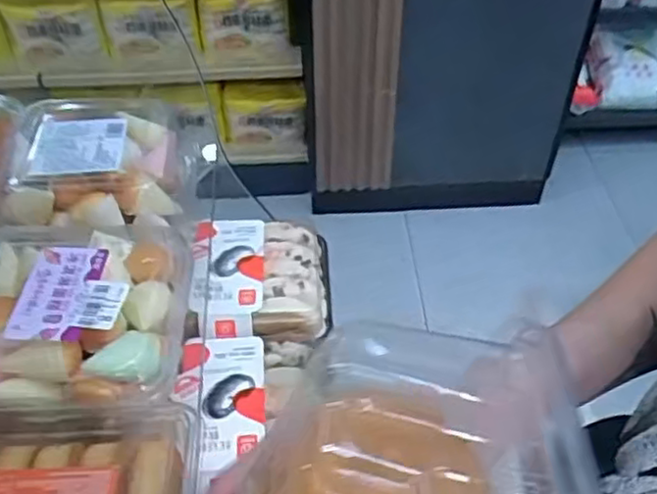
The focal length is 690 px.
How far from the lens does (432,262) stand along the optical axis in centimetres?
180.0

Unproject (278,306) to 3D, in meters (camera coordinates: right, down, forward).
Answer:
(-0.047, 0.057, 0.659)

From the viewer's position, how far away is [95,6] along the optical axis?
144.3 centimetres

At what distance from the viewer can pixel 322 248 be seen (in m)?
0.765

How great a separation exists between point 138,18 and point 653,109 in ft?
4.427

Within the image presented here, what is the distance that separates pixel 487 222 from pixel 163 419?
4.974 feet

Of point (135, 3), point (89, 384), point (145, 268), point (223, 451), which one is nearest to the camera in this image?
point (89, 384)

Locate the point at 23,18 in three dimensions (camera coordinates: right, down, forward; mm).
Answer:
(-628, -470, 1447)

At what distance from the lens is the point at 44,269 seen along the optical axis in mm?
462

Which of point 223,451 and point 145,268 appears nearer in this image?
point 145,268

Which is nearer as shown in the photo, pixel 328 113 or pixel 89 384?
pixel 89 384

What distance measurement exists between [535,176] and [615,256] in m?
0.317

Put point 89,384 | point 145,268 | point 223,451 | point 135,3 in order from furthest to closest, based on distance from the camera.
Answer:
point 135,3 > point 223,451 > point 145,268 > point 89,384

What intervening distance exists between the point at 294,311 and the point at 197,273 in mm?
103

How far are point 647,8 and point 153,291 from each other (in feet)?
5.580

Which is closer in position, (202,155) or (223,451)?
(223,451)

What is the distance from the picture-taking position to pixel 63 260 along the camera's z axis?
469 mm

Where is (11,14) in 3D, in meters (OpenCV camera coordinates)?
(-0.648, -0.475, 1.439)

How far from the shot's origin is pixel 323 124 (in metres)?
1.771

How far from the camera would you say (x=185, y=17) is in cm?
146.8

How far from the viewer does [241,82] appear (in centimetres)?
164.1

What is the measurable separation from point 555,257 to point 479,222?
22.1 centimetres

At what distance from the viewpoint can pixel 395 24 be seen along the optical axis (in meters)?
1.631
